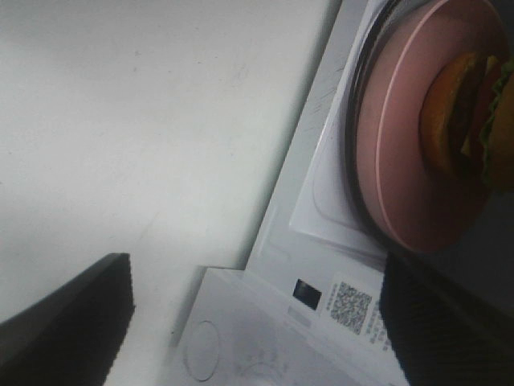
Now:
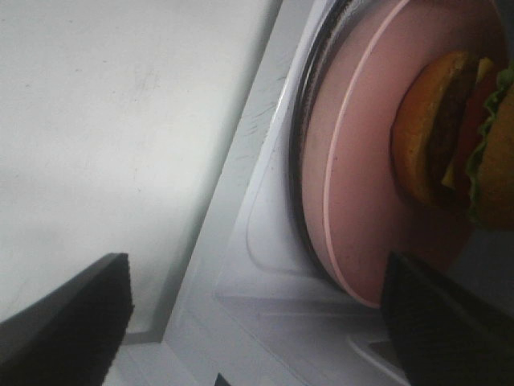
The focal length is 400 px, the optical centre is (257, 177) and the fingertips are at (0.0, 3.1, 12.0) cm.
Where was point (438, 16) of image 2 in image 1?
[454, 25]
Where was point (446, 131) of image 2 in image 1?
[464, 111]
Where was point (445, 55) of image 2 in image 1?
[460, 55]
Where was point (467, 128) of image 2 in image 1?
[480, 106]
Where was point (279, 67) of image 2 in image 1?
[337, 62]
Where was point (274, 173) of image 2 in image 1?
[333, 141]
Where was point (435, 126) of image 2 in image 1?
[455, 108]
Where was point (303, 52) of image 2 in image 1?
[355, 51]
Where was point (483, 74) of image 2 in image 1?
[490, 67]
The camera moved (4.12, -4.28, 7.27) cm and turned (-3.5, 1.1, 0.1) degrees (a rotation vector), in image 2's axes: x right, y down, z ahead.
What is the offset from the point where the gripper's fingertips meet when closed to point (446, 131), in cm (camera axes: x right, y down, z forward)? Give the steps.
In image 1: (464, 111)
Lens distortion: small
Without the rotation = (464, 111) rotated by (3.5, -1.1, -0.1) degrees = (457, 86)
Parallax in y = 86 - 131 = -45 px
Pixels from centre = 86 - 177 = -91 px
Depth = (focal length · move down - pixels from centre · move ahead) / parallax = (400 · (-4.28) - (-91) · 7.27) / (-45) = (-1712 - (-661.57)) / (-45) = -1050.43 / (-45) = 23.3 cm
Right of the camera = (x - centre x) · depth / focal length = (446 - 257) · 23.3 / 400 = 11.0 cm
Down from the camera = (y - centre y) · depth / focal length = (131 - 177) · 23.3 / 400 = -2.7 cm
Offset = (right, down, depth) - fingertips = (11.0, -2.7, 23.3) - (0.0, 3.1, 12.0) = (11.0, -5.8, 11.3) cm
Between the fingers? no
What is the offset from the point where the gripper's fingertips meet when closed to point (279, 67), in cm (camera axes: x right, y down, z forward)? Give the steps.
In image 1: (337, 62)
Lens distortion: small
Without the rotation = (337, 62) rotated by (3.5, -1.1, -0.1) degrees = (330, 35)
Parallax in x = 330 - 279 = 51 px
Pixels from centre = 330 - 257 = 73 px
Depth = (focal length · move right - pixels from centre · move ahead) / parallax = (400 · 4.12 - 73 · 7.27) / 51 = (1648 - 530.71) / 51 = 1117.29 / 51 = 21.9 cm
Right of the camera = (x - centre x) · depth / focal length = (279 - 257) · 21.9 / 400 = 1.2 cm
Down from the camera = (y - centre y) · depth / focal length = (67 - 177) · 21.9 / 400 = -6.0 cm
Offset = (right, down, depth) - fingertips = (1.2, -6.0, 21.9) - (0.0, 3.1, 12.0) = (1.2, -9.1, 9.9) cm
Between the fingers? no
